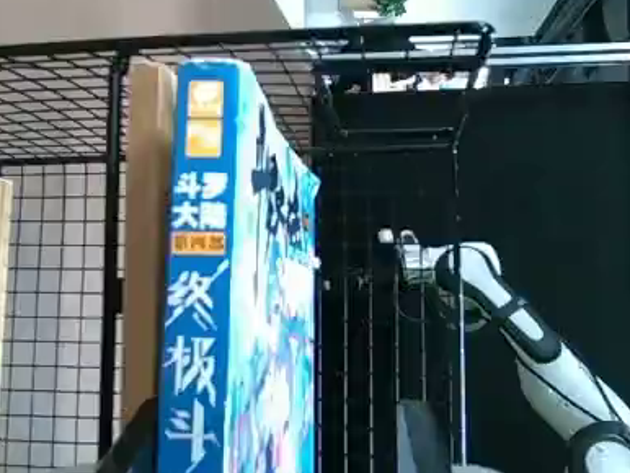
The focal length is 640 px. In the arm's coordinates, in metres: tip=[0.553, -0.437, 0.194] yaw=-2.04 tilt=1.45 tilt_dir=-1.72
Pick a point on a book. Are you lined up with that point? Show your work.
Book: at (227, 359)
Spot straight below the gripper: (247, 425)
Error right in the picture ≈ -0.023 m
Error up in the picture ≈ 0.017 m
Picture right, in the arm's axes = (cos(yaw), sin(yaw)) = (cos(-2.04), sin(-2.04)) = (-0.452, -0.892)
Picture up, in the arm's axes = (-sin(yaw), cos(yaw)) = (0.892, -0.452)
Move = error right × picture right + error up × picture up = -0.023 × (-0.452, -0.892) + 0.017 × (0.892, -0.452) = (0.026, 0.013) m
Target = tip + move = (0.553, -0.437) + (0.026, 0.013) = (0.579, -0.424) m
Distance to move = √(0.026² + 0.013²) = 0.029 m
Lined up (within 0.02 m)? 0.029 ≥ 0.02, so no
